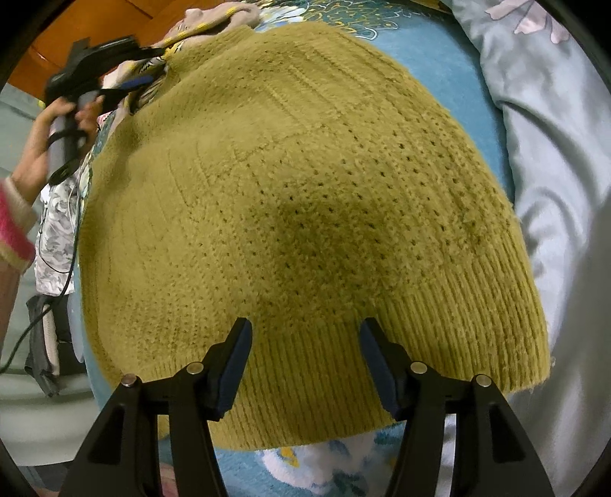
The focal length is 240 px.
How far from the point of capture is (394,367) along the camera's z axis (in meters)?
0.074

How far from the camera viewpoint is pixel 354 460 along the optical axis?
0.110 metres

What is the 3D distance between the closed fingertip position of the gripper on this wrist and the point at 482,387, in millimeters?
96

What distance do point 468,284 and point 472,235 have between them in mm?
24

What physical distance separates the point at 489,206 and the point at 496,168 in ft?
0.139

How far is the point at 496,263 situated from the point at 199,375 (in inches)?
5.45

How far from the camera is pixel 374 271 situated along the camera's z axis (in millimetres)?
114

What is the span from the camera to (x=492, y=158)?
104mm

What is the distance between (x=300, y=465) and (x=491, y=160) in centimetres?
24.4

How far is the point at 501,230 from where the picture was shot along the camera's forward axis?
8.7 cm

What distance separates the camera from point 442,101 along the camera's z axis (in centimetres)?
11.8

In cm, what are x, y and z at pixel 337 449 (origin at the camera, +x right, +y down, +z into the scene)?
(2.1, 12.2, 11.7)

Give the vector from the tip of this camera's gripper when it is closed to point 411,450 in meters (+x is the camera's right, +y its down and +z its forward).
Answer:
(0.026, 0.010, -0.089)

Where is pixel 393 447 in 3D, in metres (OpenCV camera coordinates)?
(0.054, 0.115, 0.104)

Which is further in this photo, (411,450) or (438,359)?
(438,359)

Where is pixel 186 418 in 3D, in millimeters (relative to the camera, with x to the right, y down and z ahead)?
(-34, 45, 50)

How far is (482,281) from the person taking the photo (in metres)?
0.091

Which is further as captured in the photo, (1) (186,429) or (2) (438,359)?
(2) (438,359)

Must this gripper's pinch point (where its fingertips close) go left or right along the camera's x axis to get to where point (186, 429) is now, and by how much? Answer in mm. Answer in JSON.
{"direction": "left", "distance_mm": 33}

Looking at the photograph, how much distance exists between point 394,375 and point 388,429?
0.075m

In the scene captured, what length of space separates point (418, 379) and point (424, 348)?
0.121 feet

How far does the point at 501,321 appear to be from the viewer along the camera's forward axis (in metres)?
0.082

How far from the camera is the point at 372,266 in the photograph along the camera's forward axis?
0.115 metres
